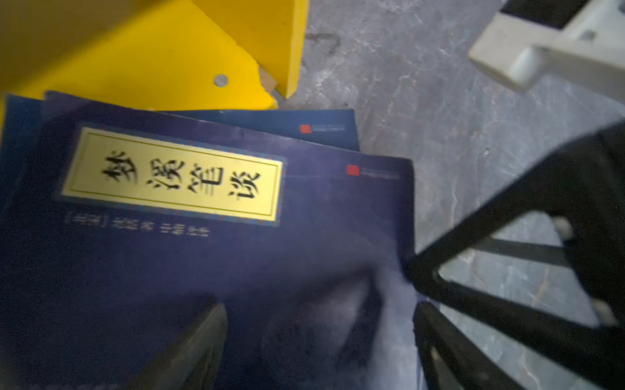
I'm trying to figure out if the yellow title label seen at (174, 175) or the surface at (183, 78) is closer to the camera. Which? The yellow title label seen at (174, 175) is closest.
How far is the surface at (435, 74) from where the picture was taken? Looks like 213 mm.
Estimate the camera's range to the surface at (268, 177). 123 mm or so.
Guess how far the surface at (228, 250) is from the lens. Roughly 112 mm.
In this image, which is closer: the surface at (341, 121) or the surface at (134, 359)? Looks like the surface at (134, 359).
